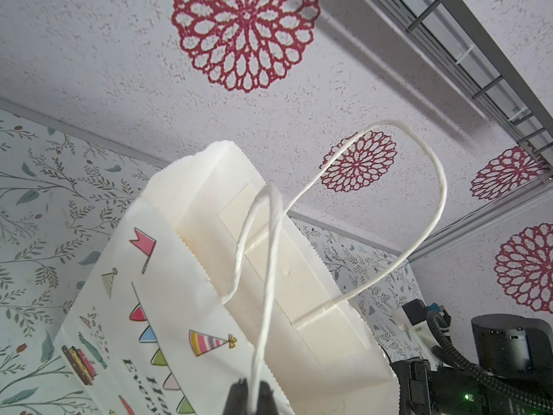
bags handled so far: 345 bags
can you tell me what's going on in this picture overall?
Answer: a white paper bag with twisted handles and party-themed drawings fills the lower middle of the view, seen from a tilted angle. behind it are a pale surface with red lacy round patterns and another surface with a leafy print. there's a metal rack-like frame at the top right and some dark equipment with a ribbed cable at the lower right.
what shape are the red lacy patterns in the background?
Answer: round, like flowers
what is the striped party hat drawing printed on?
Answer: the side of the paper bag
Determine whether the white paper bag located at (177, 325) is within 3.9 centimeters of the end-effector fingertips. Return a boolean.
Answer: false
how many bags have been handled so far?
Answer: 345 bags have been handled so far.
